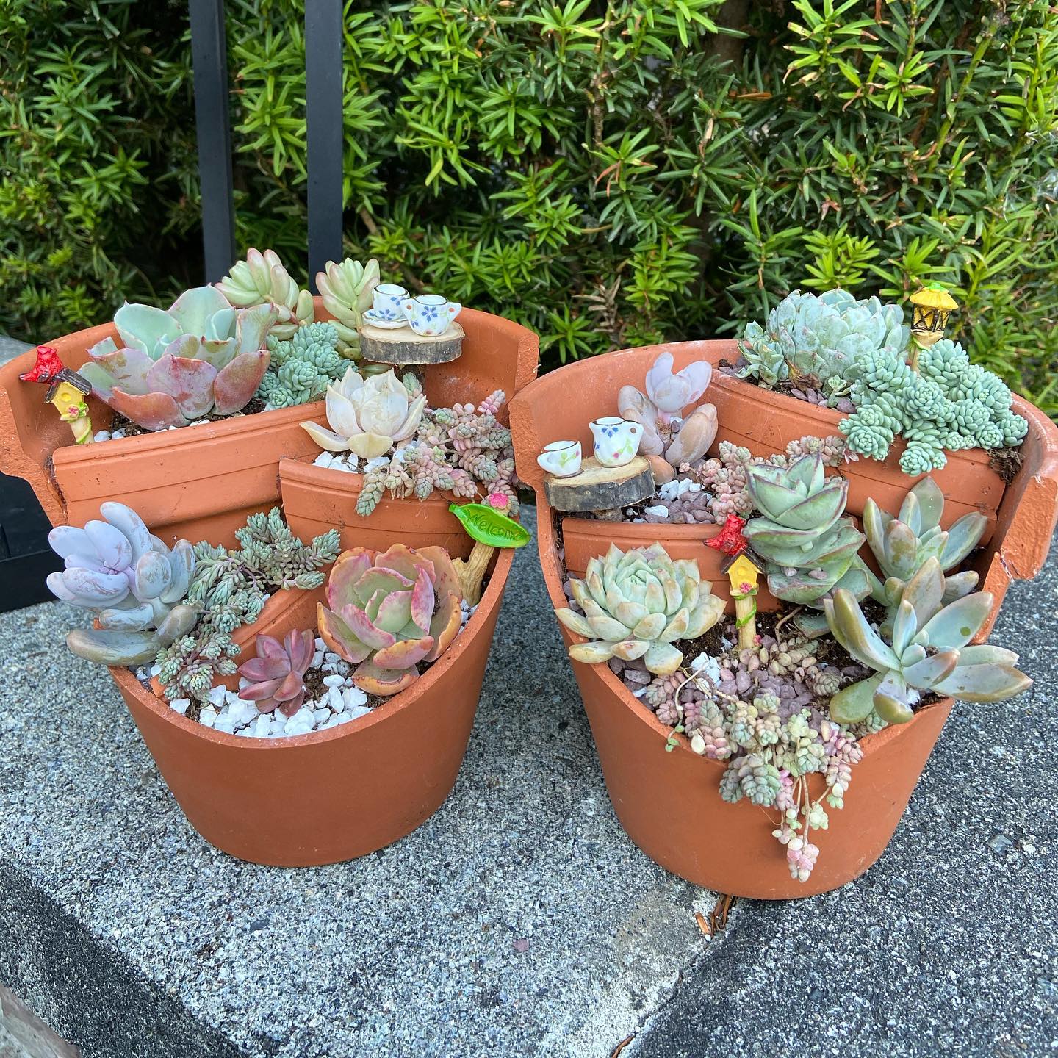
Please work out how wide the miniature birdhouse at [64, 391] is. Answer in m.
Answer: about 0.018 meters
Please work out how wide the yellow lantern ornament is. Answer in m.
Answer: about 0.014 meters
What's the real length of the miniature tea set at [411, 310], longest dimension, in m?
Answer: about 0.036 meters
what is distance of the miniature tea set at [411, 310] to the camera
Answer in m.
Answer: about 0.522 meters
